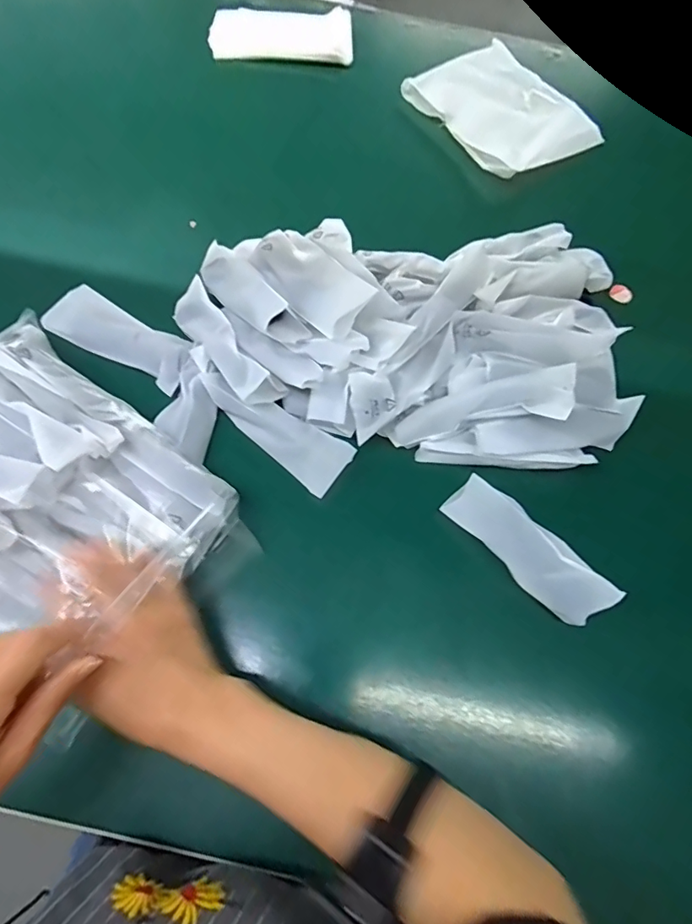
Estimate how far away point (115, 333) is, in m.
0.460
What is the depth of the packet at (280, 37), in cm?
65.1
